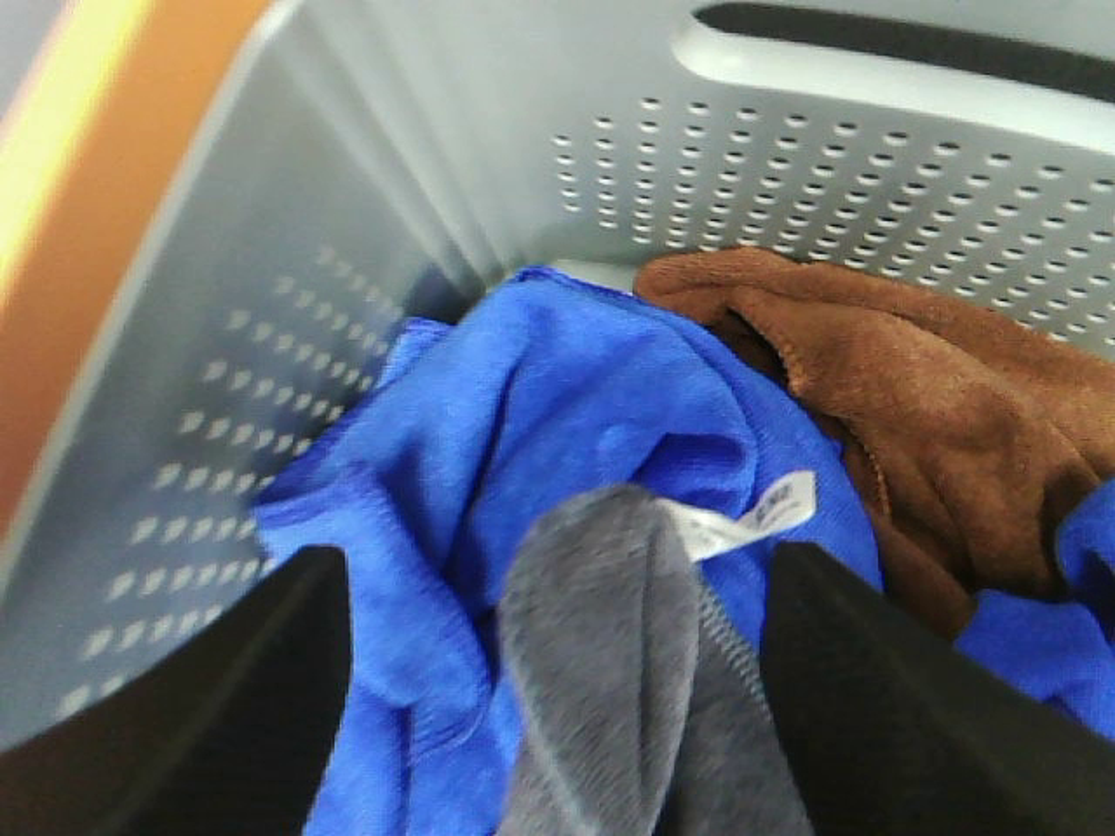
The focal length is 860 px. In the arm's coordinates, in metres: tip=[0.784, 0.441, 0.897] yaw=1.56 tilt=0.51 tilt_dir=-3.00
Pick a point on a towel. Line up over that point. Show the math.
Towel: pixel (601, 653)
Going straight down, the gripper lands at: (566, 580)
Gap right in the image: about 0.007 m
Gap up in the image: about -0.013 m
Image right, in the arm's axes = (cos(yaw), sin(yaw)) = (cos(1.56), sin(1.56)) = (0.011, 1.000)
Image up, in the arm's axes = (-sin(yaw), cos(yaw)) = (-1.000, 0.011)
Move = gap right * image right + gap up * image up = 0.007 * (0.011, 1.000) + (-0.013) * (-1.000, 0.011) = (0.013, 0.007) m
New position = tip + move = (0.784, 0.441) + (0.013, 0.007) = (0.797, 0.448) m
Distance to move = sqrt(0.013^2 + 0.007^2) = 0.015 m
Already lined up (within 0.02 m)? 0.015 < 0.02, so yes
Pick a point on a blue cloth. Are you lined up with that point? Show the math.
Blue cloth: pixel (558, 401)
Going straight down, the gripper lands at: (566, 580)
Gap right in the image: about -0.004 m
Gap up in the image: about 0.039 m
Image right, in the arm's axes = (cos(yaw), sin(yaw)) = (cos(1.56), sin(1.56)) = (0.011, 1.000)
Image up, in the arm's axes = (-sin(yaw), cos(yaw)) = (-1.000, 0.011)
Move = gap right * image right + gap up * image up = -0.004 * (0.011, 1.000) + 0.039 * (-1.000, 0.011) = (-0.039, -0.004) m
New position = tip + move = (0.784, 0.441) + (-0.039, -0.004) = (0.745, 0.437) m
Distance to move = sqrt((-0.039)^2 + (-0.004)^2) = 0.039 m
Lined up (within 0.02 m)? 0.039 >= 0.02, so no
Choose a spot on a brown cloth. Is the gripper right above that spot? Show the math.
Brown cloth: pixel (906, 384)
Going straight down, the gripper lands at: (566, 580)
Gap right in the image: about 0.090 m
Gap up in the image: about 0.048 m
Image right, in the arm's axes = (cos(yaw), sin(yaw)) = (cos(1.56), sin(1.56)) = (0.011, 1.000)
Image up, in the arm's axes = (-sin(yaw), cos(yaw)) = (-1.000, 0.011)
Move = gap right * image right + gap up * image up = 0.090 * (0.011, 1.000) + 0.048 * (-1.000, 0.011) = (-0.047, 0.091) m
New position = tip + move = (0.784, 0.441) + (-0.047, 0.091) = (0.737, 0.532) m
Distance to move = sqrt((-0.047)^2 + 0.091^2) = 0.102 m
Lined up (within 0.02 m)? 0.102 >= 0.02, so no
